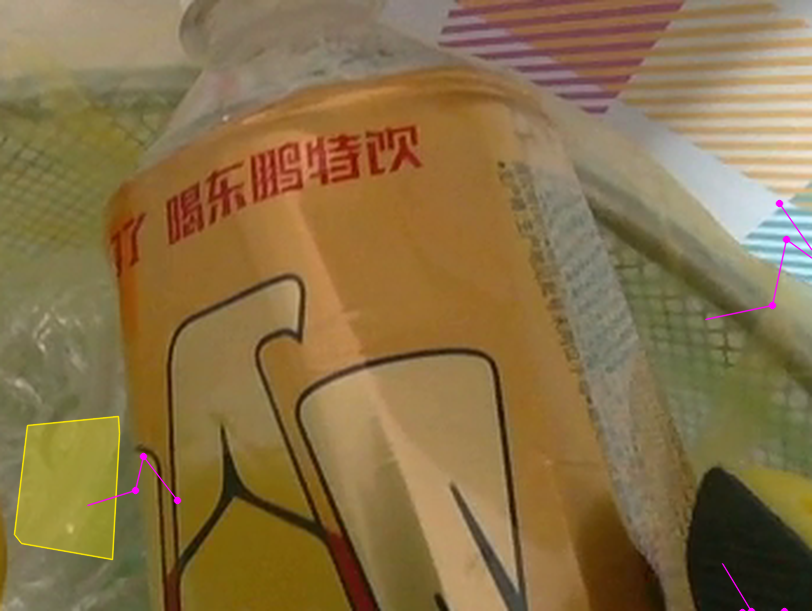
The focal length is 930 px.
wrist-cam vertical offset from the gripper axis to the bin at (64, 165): 0.4 cm up
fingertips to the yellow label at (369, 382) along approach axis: 0.7 cm
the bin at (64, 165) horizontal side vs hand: Left
